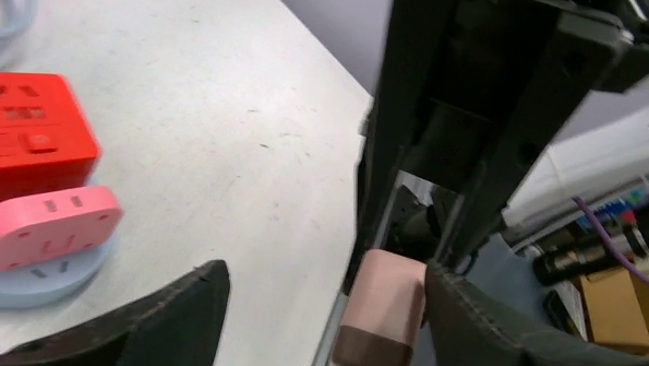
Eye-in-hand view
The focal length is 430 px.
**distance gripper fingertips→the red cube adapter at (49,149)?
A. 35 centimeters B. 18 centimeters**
B.

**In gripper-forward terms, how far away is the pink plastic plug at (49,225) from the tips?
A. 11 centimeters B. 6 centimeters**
B.

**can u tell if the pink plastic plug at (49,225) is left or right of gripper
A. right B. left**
B.

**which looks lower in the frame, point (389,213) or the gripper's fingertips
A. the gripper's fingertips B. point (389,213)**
A.

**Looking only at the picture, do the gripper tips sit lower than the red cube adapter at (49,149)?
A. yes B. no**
A.

